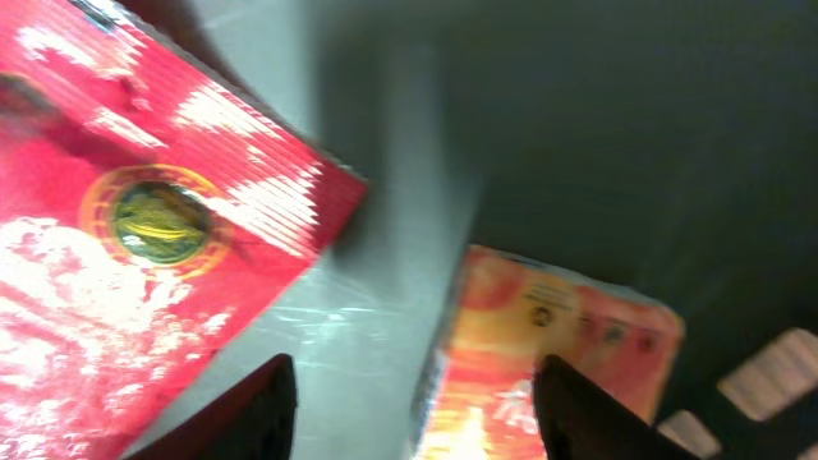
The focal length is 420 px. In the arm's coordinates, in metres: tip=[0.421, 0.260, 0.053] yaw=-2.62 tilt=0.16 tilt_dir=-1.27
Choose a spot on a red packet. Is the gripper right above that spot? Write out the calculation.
Red packet: pixel (174, 206)
Spot straight below the gripper: (405, 316)
Error right in the picture ~ -0.054 m
Error up in the picture ~ 0.037 m
Picture right, in the arm's axes = (cos(yaw), sin(yaw)) = (cos(-2.62), sin(-2.62)) = (-0.867, -0.498)
Picture up, in the arm's axes = (-sin(yaw), cos(yaw)) = (0.498, -0.867)
Move = error right * picture right + error up * picture up = -0.054 * (-0.867, -0.498) + 0.037 * (0.498, -0.867) = (0.065, -0.005) m
Goal = tip + move = (0.421, 0.260) + (0.065, -0.005) = (0.486, 0.255) m
Length of the move = sqrt(0.065**2 + (-0.005)**2) = 0.065 m
Lined up (within 0.02 m)? 0.065 >= 0.02, so no
